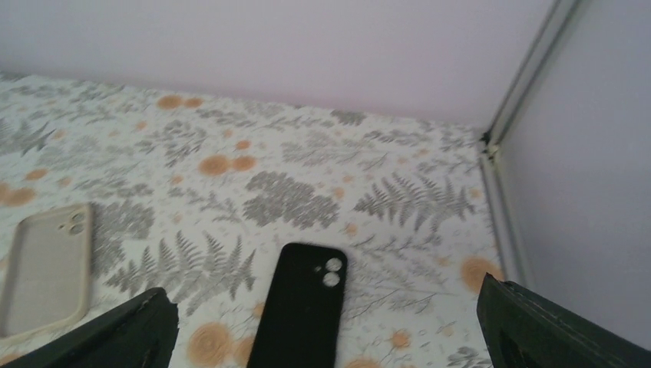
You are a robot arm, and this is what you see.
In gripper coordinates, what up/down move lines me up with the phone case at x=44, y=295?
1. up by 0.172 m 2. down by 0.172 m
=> 2
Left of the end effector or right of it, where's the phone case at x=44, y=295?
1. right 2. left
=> 2
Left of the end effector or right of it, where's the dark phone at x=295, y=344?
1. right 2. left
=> 2
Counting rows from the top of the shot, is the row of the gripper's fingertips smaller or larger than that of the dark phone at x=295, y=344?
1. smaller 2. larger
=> 1
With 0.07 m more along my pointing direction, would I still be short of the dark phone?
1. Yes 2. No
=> 1
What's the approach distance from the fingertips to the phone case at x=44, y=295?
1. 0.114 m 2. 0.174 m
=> 2
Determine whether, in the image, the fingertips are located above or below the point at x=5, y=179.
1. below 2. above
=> 1
